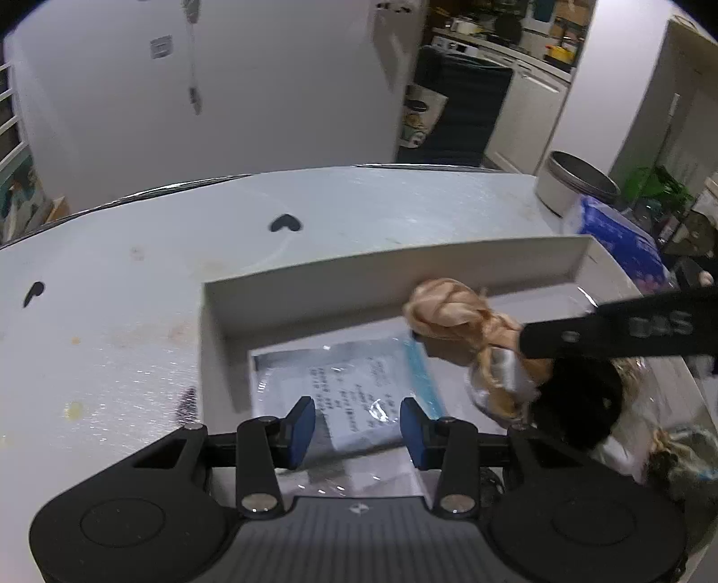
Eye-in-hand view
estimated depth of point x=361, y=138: 0.903 m
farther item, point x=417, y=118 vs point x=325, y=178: Point x=417, y=118
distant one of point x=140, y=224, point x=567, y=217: Point x=567, y=217
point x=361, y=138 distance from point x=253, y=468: 1.031 m
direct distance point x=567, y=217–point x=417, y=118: 0.819 m
